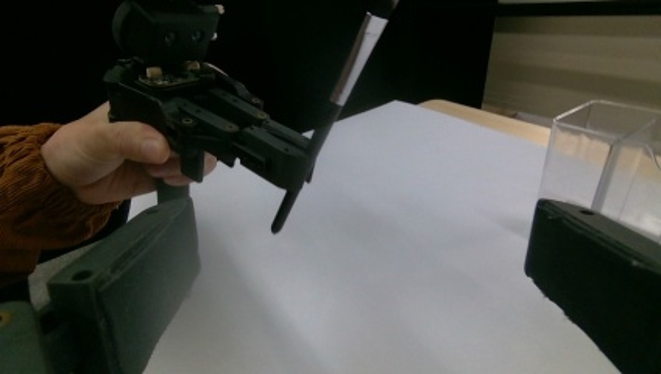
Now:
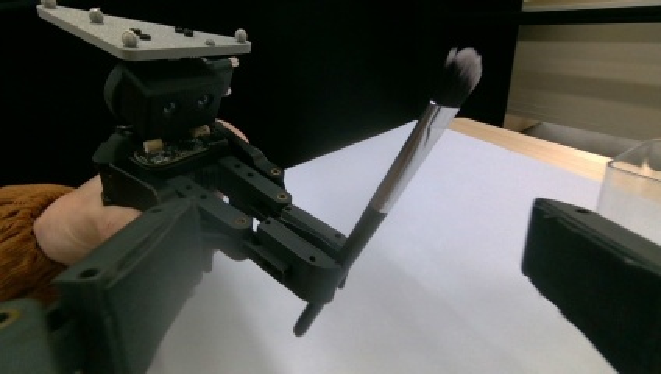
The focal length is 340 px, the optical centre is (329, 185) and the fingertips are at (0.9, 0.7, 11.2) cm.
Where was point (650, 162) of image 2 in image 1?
[592, 124]
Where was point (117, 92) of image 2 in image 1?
[125, 24]
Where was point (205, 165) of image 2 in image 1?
[196, 94]
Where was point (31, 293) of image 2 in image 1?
[37, 214]
